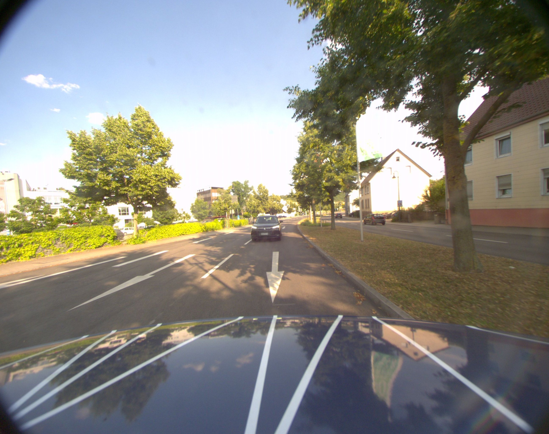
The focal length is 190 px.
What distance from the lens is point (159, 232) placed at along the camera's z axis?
49.8ft

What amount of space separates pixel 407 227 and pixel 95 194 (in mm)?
25153

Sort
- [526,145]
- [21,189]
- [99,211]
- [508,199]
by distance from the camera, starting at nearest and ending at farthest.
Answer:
[526,145] → [508,199] → [99,211] → [21,189]

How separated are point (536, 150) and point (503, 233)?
5426 mm

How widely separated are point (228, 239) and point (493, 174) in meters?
20.2

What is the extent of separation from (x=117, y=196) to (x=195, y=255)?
22.1 feet

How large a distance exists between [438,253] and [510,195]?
12685mm

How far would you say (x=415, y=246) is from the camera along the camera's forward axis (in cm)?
811

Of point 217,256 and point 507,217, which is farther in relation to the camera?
point 507,217

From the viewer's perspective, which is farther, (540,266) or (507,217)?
(507,217)

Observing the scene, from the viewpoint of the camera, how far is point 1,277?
612cm

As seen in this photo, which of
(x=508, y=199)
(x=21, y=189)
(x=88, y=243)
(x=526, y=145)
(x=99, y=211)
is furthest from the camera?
(x=21, y=189)

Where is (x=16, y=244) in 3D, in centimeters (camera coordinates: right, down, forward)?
(-1077, 105, 803)

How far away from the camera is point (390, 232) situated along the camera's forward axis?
50.9ft

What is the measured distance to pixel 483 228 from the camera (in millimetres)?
14526

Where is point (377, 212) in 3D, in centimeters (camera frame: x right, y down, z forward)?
(1882, -125, 3565)

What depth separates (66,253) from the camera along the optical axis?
31.6ft

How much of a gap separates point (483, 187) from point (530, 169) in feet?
9.64

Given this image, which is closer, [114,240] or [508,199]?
[114,240]

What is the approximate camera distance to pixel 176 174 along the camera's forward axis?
12909mm

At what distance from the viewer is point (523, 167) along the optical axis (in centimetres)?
1250

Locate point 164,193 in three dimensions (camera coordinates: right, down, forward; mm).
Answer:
(-8573, -1993, 14899)

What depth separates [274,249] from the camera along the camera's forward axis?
9.41m
